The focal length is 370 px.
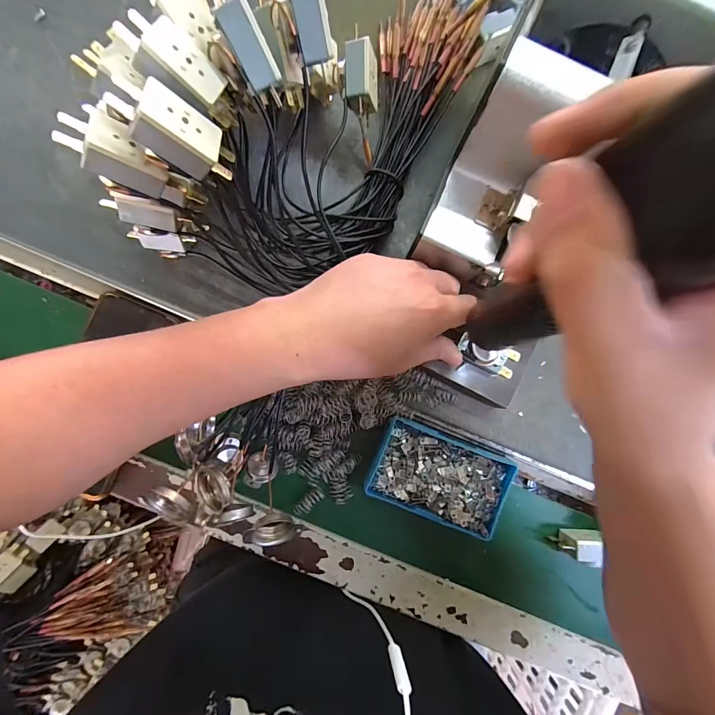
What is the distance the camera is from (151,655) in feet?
0.697

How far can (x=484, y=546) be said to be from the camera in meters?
0.332

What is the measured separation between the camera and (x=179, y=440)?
0.256 m

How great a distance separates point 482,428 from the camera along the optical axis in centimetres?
30.9

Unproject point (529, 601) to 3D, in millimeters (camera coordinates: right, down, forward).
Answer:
(155, 220, 330)

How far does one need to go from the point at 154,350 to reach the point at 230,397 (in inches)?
1.75

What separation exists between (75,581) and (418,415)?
0.535 meters

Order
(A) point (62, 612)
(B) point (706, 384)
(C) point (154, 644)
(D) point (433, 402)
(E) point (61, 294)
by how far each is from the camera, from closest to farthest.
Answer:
1. (B) point (706, 384)
2. (C) point (154, 644)
3. (D) point (433, 402)
4. (E) point (61, 294)
5. (A) point (62, 612)

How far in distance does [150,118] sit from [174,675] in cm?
29.8

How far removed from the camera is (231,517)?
0.227m

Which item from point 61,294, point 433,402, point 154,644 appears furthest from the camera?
point 61,294

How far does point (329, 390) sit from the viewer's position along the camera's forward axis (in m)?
0.297

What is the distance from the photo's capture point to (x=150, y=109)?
0.566 ft

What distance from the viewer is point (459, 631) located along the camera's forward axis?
320 millimetres

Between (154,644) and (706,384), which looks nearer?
(706,384)

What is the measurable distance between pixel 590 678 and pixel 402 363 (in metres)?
0.338

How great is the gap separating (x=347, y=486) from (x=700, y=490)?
24.1 cm

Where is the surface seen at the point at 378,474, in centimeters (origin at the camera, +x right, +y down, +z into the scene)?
(1.8, 10.1, 31.8)

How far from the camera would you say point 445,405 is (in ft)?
1.008

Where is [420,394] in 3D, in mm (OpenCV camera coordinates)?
(52, 31, 303)

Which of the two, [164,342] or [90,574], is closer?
[164,342]

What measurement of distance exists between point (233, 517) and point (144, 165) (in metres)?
0.207

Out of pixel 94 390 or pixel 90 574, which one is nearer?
pixel 94 390
